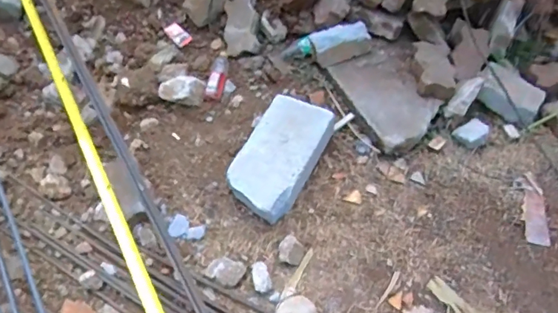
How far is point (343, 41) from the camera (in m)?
1.615
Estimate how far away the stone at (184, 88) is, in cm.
160.5
